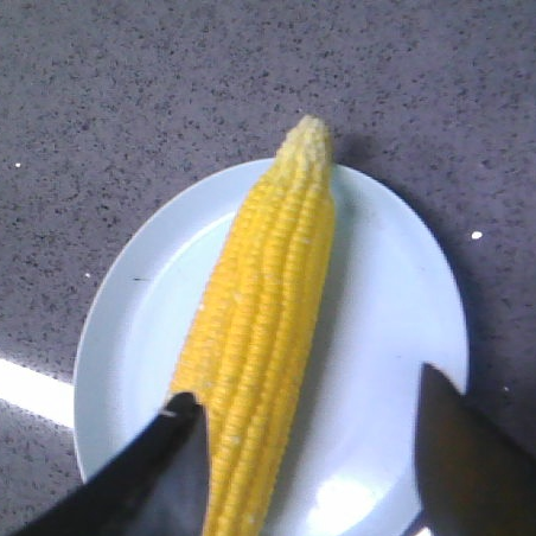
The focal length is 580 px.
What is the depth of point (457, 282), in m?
0.24
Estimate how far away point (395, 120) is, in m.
0.27
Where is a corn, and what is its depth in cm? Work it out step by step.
Location: (243, 356)
Edge pixels: (191, 327), (307, 355)
Size in pixels = √((307 − 191)² + (355 − 327)²) = 119 px
True size ≈ 4.7 cm
Depth = focal length × true size / size in pixels = 580 × 4.7 / 119 = 22.9 cm
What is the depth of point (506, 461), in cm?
8.3
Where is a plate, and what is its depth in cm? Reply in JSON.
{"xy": [391, 314], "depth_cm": 23.4}
